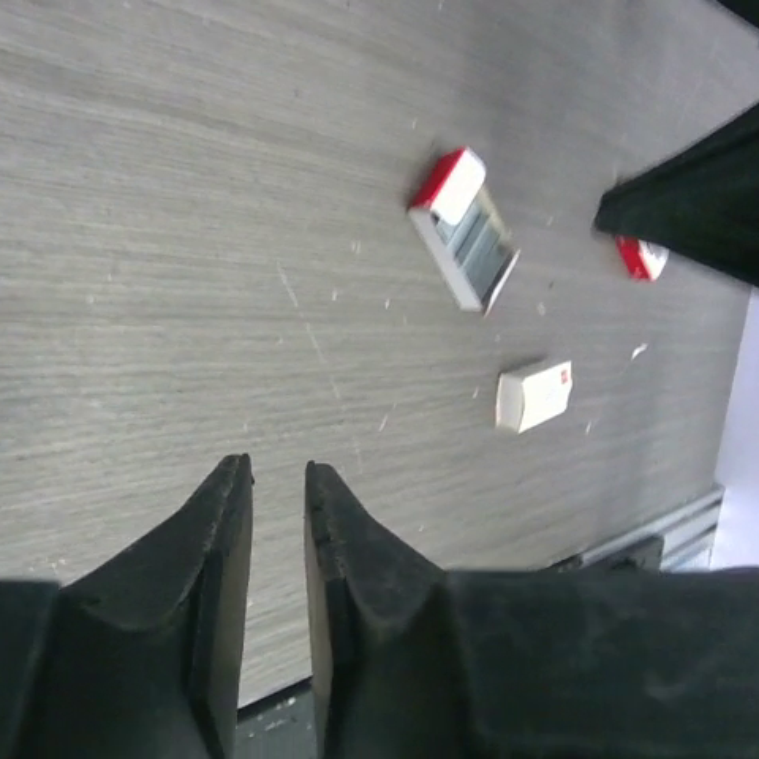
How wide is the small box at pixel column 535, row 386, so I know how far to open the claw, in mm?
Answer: 35 millimeters
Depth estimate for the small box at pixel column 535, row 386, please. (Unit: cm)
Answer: 38.0 centimeters
